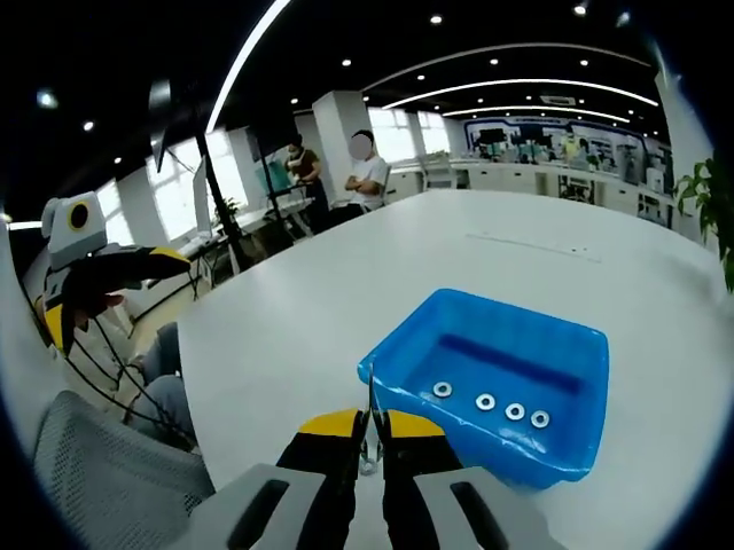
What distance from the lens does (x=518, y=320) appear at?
17.3cm

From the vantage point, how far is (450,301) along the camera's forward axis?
21.6cm

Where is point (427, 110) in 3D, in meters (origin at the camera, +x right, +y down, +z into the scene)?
(1.533, -4.925, 5.039)

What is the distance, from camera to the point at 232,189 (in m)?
3.46

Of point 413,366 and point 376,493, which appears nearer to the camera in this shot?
point 376,493

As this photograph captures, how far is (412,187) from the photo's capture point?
296.2 centimetres

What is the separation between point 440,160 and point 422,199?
2.08m

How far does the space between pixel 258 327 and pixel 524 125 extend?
5.95 metres

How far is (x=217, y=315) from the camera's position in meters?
0.41

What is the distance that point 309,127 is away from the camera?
12.666 ft

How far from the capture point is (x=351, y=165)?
338.4cm

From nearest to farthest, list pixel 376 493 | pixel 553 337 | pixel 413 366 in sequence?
1. pixel 376 493
2. pixel 553 337
3. pixel 413 366

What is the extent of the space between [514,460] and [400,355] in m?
0.12

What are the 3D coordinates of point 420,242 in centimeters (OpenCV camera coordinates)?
(10.5, -10.6, 49.5)

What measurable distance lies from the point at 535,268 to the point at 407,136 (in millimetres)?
6237

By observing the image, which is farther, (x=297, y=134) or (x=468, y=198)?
(x=297, y=134)

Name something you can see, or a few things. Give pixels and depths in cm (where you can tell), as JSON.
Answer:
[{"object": "container", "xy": [505, 450], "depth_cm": 9.8}, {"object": "tweezers", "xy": [373, 409]}]

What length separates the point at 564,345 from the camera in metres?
0.15
